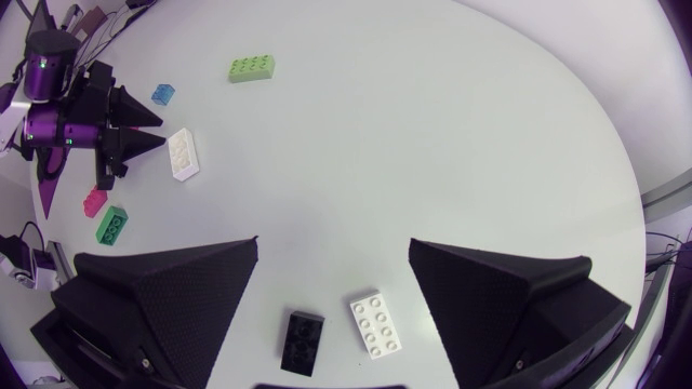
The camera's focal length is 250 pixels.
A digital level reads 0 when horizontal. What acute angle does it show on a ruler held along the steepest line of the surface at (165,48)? ~0°.
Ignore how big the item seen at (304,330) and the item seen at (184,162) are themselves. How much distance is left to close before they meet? ~200 mm.
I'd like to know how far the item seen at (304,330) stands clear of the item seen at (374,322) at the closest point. ~26 mm.
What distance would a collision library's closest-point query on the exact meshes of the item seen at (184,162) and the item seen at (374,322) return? ~231 mm.
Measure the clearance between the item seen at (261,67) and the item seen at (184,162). ~95 mm.
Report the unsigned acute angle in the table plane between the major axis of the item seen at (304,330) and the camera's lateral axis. ~80°.
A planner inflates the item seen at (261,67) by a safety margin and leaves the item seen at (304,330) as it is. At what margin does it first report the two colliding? ~289 mm.
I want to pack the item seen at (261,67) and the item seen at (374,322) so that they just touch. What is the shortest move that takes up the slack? ~292 mm.
